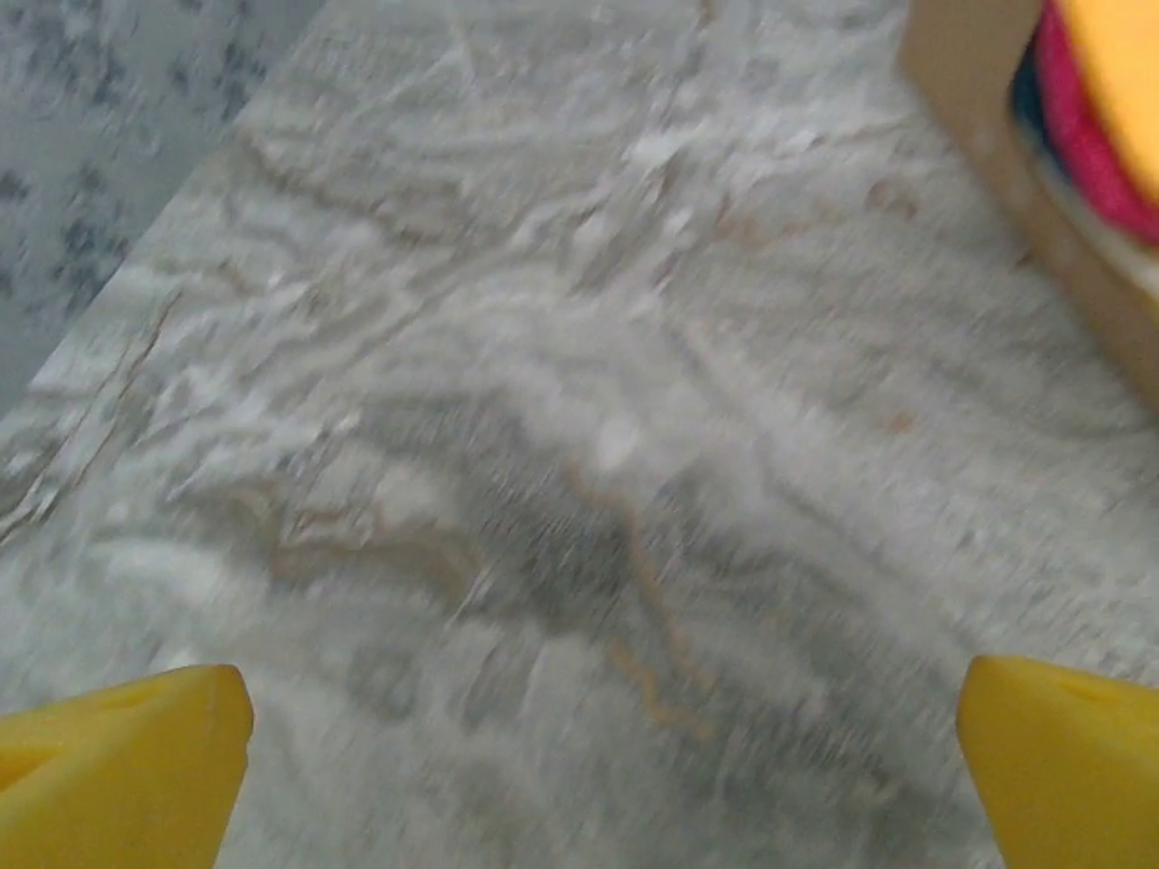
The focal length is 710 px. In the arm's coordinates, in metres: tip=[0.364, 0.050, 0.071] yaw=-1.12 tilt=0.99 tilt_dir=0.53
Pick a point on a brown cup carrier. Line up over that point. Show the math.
Brown cup carrier: pixel (964, 46)
Spot straight below the gripper: (631, 756)
Gap right in the picture ~ 0.096 m
Gap up in the picture ~ 0.171 m
Picture right, in the arm's axes = (cos(yaw), sin(yaw)) = (cos(-1.12), sin(-1.12)) = (0.436, -0.900)
Picture up, in the arm's axes = (-sin(yaw), cos(yaw)) = (0.900, 0.436)
Move = gap right * picture right + gap up * picture up = 0.096 * (0.436, -0.900) + 0.171 * (0.900, 0.436) = (0.196, -0.012) m
Target = tip + move = (0.364, 0.050) + (0.196, -0.012) = (0.560, 0.038) m
Length of the move = sqrt(0.196**2 + (-0.012)**2) = 0.196 m
Lined up already (within 0.02 m)? 0.196 >= 0.02, so no
